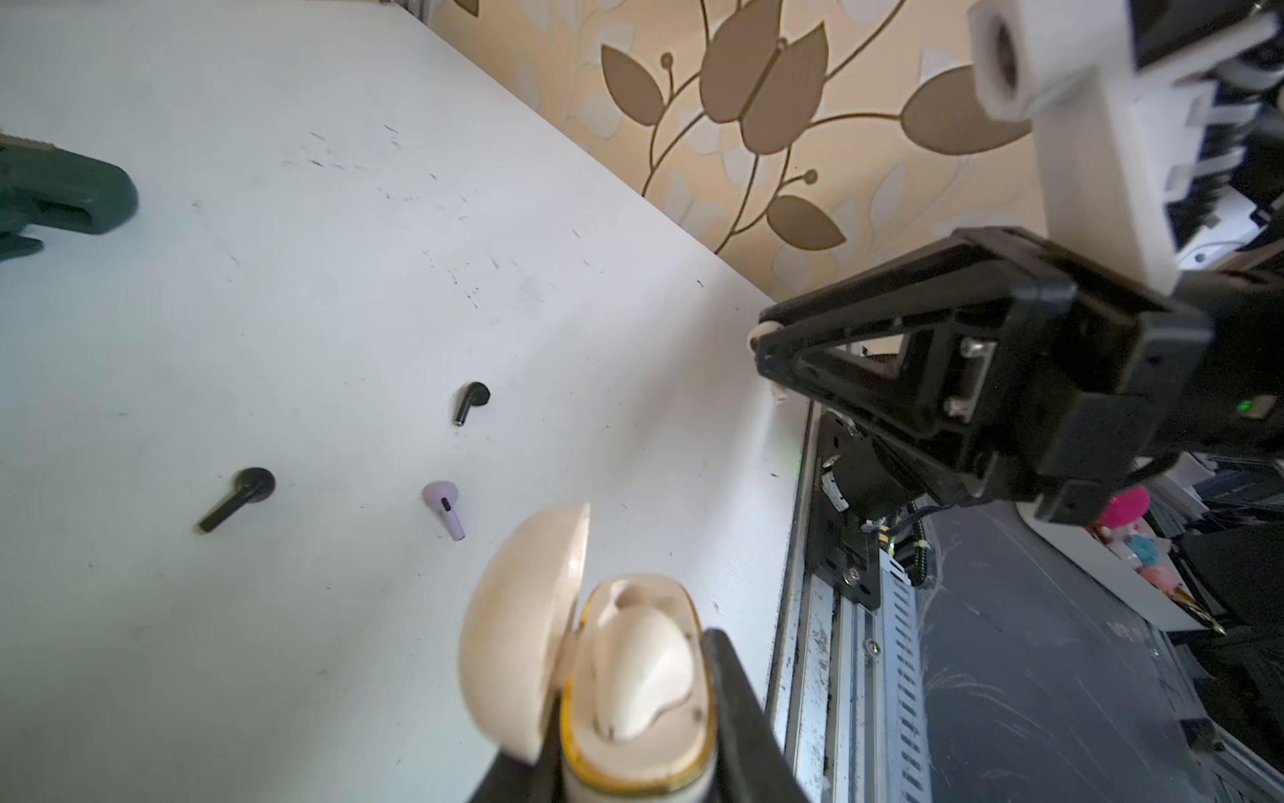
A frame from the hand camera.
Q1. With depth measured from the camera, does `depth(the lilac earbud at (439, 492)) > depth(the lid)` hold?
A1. yes

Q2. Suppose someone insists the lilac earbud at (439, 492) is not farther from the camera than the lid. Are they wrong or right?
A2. wrong

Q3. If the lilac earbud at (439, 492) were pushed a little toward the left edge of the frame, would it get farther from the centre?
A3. yes

